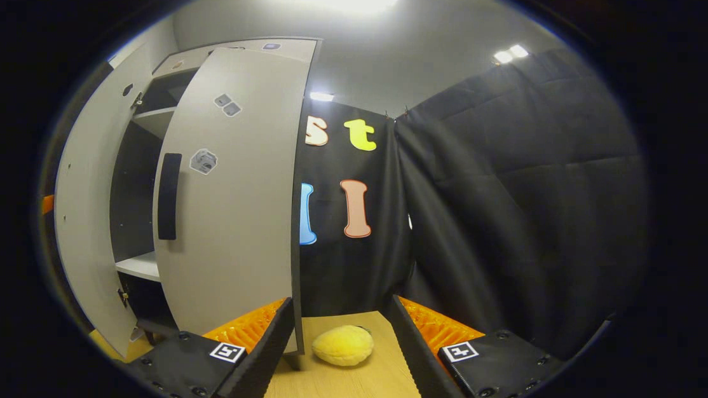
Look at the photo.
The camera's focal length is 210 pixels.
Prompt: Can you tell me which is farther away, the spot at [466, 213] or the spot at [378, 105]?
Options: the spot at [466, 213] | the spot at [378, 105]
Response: the spot at [378, 105]

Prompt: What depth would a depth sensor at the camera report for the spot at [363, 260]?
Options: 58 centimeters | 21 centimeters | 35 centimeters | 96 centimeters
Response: 96 centimeters

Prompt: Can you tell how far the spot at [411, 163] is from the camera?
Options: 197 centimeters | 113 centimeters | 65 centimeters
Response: 113 centimeters

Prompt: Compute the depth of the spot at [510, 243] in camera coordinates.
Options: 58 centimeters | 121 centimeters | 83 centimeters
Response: 58 centimeters

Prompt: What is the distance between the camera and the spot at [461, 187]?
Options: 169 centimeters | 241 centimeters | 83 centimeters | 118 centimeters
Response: 83 centimeters

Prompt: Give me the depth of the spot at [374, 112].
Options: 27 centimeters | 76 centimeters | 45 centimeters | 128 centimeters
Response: 128 centimeters

